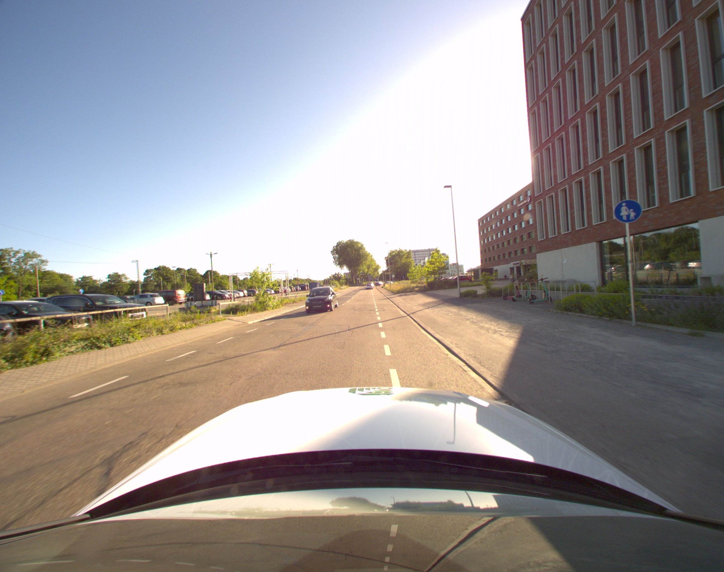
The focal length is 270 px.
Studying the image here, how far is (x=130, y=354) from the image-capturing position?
7.05 metres

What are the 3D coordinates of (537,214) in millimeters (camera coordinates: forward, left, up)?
(20810, -13124, 5318)

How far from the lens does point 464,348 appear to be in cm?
610

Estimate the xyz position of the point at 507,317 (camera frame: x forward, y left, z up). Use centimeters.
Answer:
(934, -486, -113)

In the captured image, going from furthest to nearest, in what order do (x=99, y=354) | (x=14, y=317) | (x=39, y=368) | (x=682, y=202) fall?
(x=682, y=202), (x=14, y=317), (x=99, y=354), (x=39, y=368)

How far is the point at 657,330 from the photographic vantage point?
6.14m

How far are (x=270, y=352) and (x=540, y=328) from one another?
22.6 ft

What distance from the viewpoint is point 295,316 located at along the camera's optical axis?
546 inches

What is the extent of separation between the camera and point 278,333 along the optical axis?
8.66 meters

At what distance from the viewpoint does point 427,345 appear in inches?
262

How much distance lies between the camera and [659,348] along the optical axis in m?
4.88

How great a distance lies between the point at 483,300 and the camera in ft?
50.8

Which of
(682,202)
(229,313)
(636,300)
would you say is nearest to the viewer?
(636,300)

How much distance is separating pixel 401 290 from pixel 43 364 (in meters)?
33.9

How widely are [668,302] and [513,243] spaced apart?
6724 cm

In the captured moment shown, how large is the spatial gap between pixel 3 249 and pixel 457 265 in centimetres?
12599

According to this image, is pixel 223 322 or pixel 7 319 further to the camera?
pixel 223 322

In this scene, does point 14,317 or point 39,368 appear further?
point 14,317

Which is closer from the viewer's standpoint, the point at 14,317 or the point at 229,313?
the point at 14,317

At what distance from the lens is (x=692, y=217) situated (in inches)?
414

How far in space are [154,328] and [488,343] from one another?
11654 millimetres

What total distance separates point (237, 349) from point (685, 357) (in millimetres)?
8673

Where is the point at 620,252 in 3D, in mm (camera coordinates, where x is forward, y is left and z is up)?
(13948, -13039, 1621)
